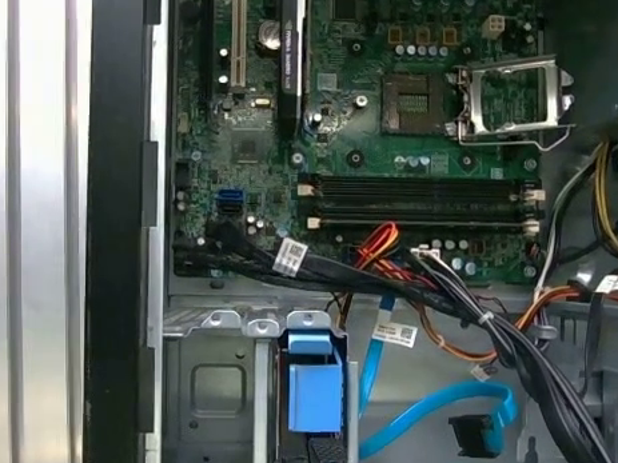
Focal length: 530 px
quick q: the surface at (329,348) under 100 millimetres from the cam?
no

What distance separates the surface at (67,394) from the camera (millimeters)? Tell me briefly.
Somewhere near 347 millimetres.

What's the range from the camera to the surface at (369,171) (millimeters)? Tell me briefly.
359 millimetres, roughly.

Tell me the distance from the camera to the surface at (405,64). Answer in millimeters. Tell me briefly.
The camera is 366 millimetres from the surface at (405,64).

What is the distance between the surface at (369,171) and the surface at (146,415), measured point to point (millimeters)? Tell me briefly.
The distance is about 225 millimetres.

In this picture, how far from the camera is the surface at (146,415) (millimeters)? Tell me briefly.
It's about 188 millimetres away.

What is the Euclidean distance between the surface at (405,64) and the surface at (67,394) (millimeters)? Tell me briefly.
Around 321 millimetres, point to point.

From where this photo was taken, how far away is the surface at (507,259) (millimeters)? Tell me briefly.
I'd say 364 millimetres.

